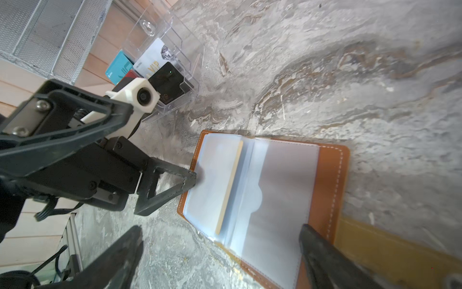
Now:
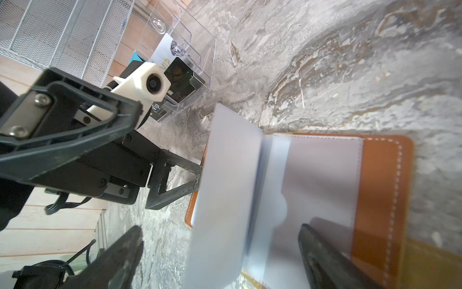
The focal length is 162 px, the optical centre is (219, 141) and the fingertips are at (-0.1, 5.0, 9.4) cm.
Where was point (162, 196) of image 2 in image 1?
[151, 200]
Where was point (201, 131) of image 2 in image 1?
[190, 133]
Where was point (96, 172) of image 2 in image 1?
[88, 175]
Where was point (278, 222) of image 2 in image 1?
[255, 210]
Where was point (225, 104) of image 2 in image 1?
[215, 110]
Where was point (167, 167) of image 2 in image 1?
[156, 174]
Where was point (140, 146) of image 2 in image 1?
[130, 153]
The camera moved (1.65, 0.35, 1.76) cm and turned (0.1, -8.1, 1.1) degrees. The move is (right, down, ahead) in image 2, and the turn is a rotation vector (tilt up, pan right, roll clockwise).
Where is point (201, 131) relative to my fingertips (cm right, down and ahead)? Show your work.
Match in image 1: (190, 133)
Lens distortion: small
Without the rotation = (190, 133) rotated by (-0.1, 8.1, -1.1) degrees = (213, 134)
Shift in x = 213 - 201 = 12 px
Pixels from centre = 213 - 219 = -6 px
Depth = (focal length * move right - pixels from centre * move ahead) / shift = (162 * 1.65 - (-6) * 1.76) / 12 = (267.3 - (-10.56)) / 12 = 277.86 / 12 = 23.2 cm
Right of the camera = (x - centre x) * depth / focal length = (201 - 219) * 23.2 / 162 = -2.6 cm
Down from the camera = (y - centre y) * depth / focal length = (131 - 141) * 23.2 / 162 = -1.4 cm
From the fingertips = (right, down, depth) - fingertips = (-2.6, -1.4, 23.2) - (-0.1, 5.0, 9.4) = (-2.5, -6.4, 13.8) cm
If I closed now, would that point be between the fingertips? no
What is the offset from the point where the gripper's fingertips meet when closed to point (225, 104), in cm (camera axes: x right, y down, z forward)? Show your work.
Match in image 1: (215, 110)
Lens distortion: small
Without the rotation = (215, 110) rotated by (-0.1, 8.1, -1.1) degrees = (237, 110)
Shift in x = 237 - 225 = 12 px
Pixels from centre = 237 - 219 = 18 px
Depth = (focal length * move right - pixels from centre * move ahead) / shift = (162 * 1.65 - 18 * 1.76) / 12 = (267.3 - 31.68) / 12 = 235.62 / 12 = 19.6 cm
Right of the camera ≈ 0.7 cm
Down from the camera ≈ -4.3 cm
From the fingertips = (right, down, depth) - fingertips = (0.7, -4.3, 19.6) - (-0.1, 5.0, 9.4) = (0.8, -9.3, 10.2) cm
If I closed now, would that point be between the fingertips? no
